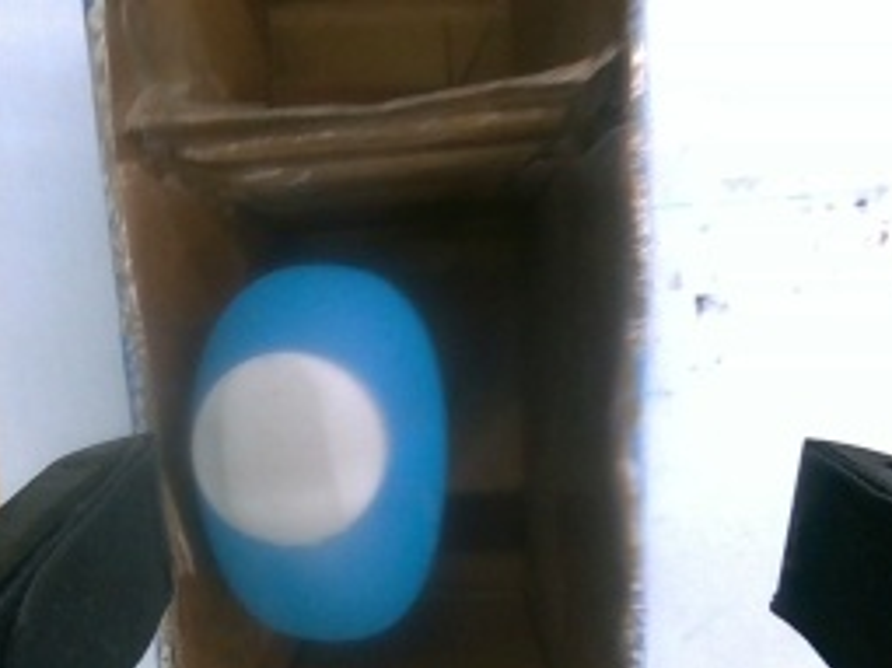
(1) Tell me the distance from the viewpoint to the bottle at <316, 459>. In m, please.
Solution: 0.124 meters
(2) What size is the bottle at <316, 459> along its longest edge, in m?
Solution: 0.074 meters
